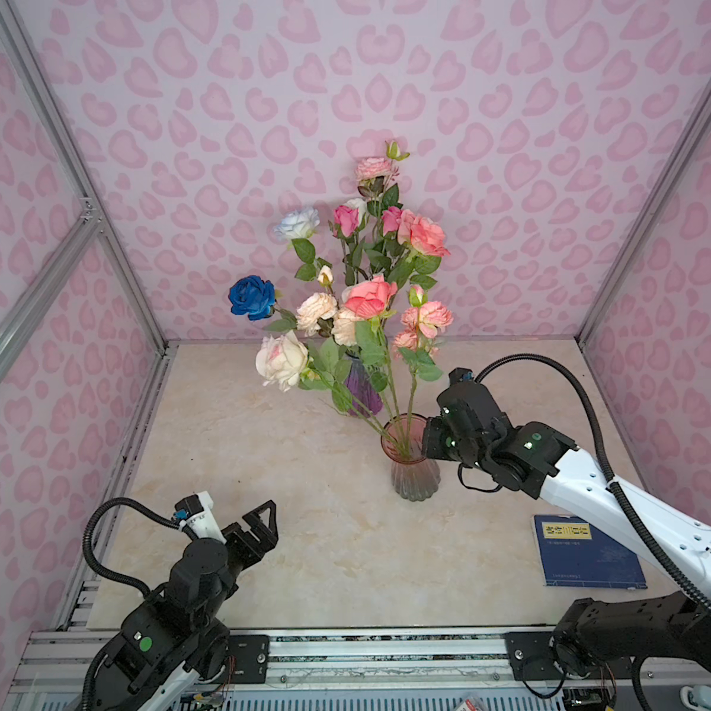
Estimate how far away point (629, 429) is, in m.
1.086
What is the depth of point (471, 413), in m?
0.571
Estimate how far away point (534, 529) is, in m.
0.879
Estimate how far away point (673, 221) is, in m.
0.928
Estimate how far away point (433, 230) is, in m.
0.750
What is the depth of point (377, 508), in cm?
92.6
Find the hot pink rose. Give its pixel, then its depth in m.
(390, 218), 0.828 m
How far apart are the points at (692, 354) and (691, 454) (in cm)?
20.4
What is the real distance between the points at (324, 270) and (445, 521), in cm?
55.5
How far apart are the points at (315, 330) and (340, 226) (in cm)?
24.8
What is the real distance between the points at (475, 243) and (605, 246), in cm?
31.1
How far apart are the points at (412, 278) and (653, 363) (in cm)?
62.3
